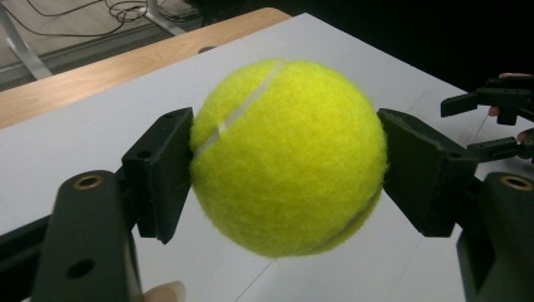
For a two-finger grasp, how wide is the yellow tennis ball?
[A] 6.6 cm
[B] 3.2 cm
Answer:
A
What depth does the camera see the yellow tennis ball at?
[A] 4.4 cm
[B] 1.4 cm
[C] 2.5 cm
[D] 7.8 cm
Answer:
D
